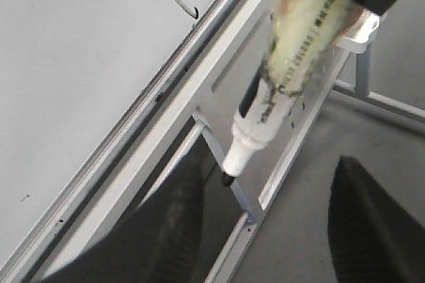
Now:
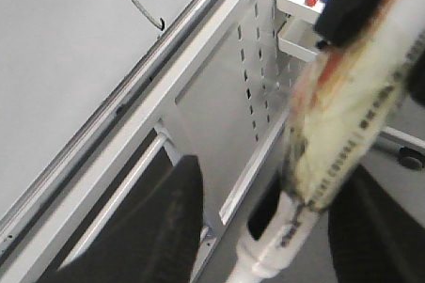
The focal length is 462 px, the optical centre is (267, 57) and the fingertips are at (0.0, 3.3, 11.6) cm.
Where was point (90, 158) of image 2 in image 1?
[133, 145]
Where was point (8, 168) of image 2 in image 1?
[57, 155]
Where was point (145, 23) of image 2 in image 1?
[179, 13]
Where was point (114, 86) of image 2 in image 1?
[152, 76]
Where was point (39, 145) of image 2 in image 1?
[85, 132]
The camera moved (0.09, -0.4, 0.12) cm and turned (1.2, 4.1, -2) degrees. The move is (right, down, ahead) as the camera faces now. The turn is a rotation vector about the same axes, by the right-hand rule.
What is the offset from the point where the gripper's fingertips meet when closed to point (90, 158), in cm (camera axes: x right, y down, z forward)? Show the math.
Same point in image 1: (133, 145)
Lens distortion: small
Without the rotation = (133, 145) rotated by (-1.2, -4.1, 2) degrees = (92, 152)
Disparity in y = 152 - 158 = -6 px, too small to triangulate
Estimated depth ≈ 34.5 cm
Right of the camera = (x - centre x) · depth / focal length = (90 - 267) · 34.5 / 462 = -13.2 cm
Down from the camera = (y - centre y) · depth / focal length = (158 - 57) · 34.5 / 462 = 7.5 cm
Offset = (right, down, depth) - fingertips = (-13.2, 7.5, 34.5) - (0.0, 3.3, 11.6) = (-13.2, 4.2, 22.9) cm
Between the fingers? no
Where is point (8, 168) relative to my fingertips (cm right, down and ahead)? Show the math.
Same point in image 1: (57, 155)
Lens distortion: small
Without the rotation = (57, 155) rotated by (-1.2, -4.1, 2) degrees = (11, 161)
Disparity in y = 161 - 168 = -7 px, too small to triangulate
Estimated depth ≈ 27.4 cm
Right of the camera ≈ -15.1 cm
Down from the camera ≈ 6.5 cm
Offset = (right, down, depth) - fingertips = (-15.1, 6.5, 27.4) - (0.0, 3.3, 11.6) = (-15.1, 3.2, 15.8) cm
Between the fingers? no
